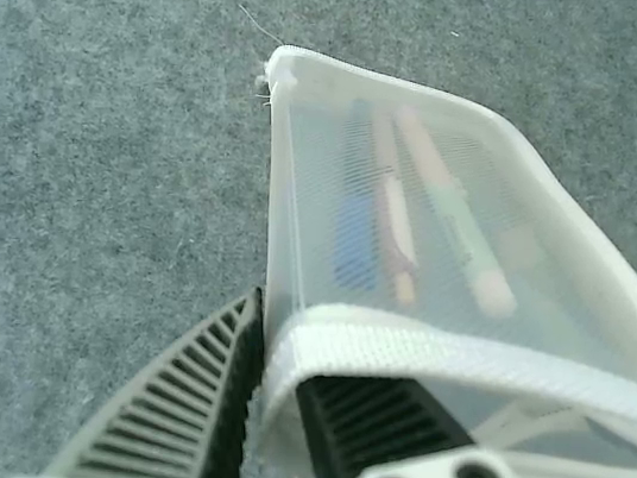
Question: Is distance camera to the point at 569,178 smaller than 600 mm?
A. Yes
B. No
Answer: A. Yes

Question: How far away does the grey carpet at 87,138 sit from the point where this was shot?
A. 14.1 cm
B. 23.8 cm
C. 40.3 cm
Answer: B. 23.8 cm

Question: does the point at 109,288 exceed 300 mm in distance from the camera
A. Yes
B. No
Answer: B. No

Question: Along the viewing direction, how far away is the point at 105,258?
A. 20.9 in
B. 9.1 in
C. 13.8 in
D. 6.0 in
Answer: B. 9.1 in

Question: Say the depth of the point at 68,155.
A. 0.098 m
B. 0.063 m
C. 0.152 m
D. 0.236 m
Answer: D. 0.236 m

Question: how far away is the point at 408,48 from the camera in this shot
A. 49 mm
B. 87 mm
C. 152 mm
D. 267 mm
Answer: D. 267 mm

